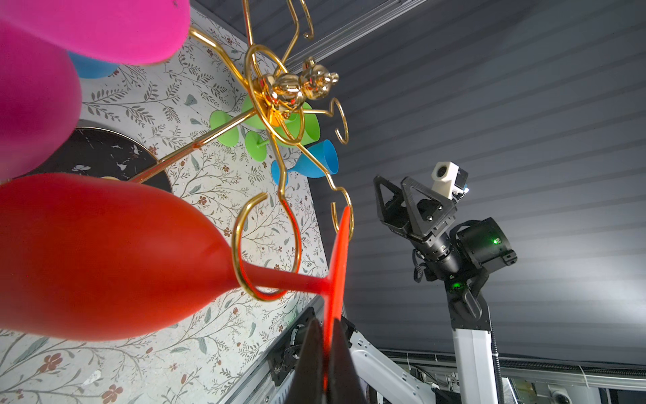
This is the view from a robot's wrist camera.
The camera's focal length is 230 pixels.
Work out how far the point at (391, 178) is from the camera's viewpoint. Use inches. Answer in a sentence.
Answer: In camera coordinates, the point at (391, 178) has a depth of 28.8 in.
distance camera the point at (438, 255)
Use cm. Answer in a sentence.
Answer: The point at (438, 255) lies at roughly 37.1 cm from the camera.
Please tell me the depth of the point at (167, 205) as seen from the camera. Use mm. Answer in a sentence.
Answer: Relative to the camera, the point at (167, 205) sits at a depth of 113 mm.
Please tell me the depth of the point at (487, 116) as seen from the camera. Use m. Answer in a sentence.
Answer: From the lens, the point at (487, 116) is about 0.607 m away.
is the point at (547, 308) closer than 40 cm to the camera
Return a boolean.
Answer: false
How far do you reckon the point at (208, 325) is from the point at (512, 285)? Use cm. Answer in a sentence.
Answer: The point at (512, 285) lies at a distance from the point at (208, 325) of about 76.1 cm.
